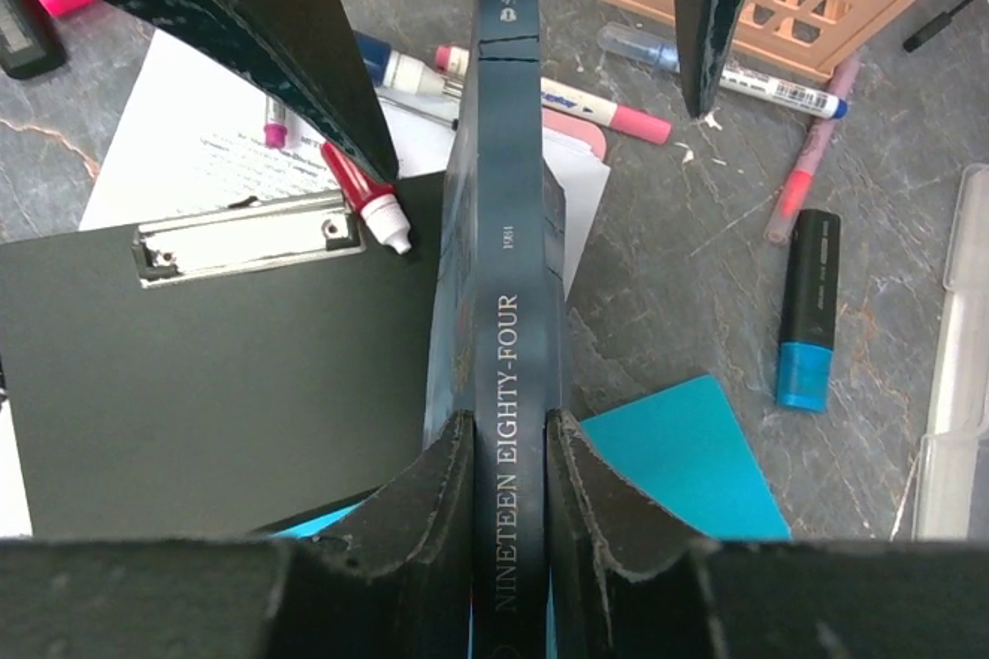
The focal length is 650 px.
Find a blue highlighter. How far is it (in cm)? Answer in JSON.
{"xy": [805, 332], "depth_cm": 32.4}
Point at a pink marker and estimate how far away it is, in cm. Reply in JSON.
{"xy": [798, 183], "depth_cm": 33.8}
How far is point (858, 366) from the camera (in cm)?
34.4
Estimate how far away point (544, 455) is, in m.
0.132
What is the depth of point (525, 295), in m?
0.141
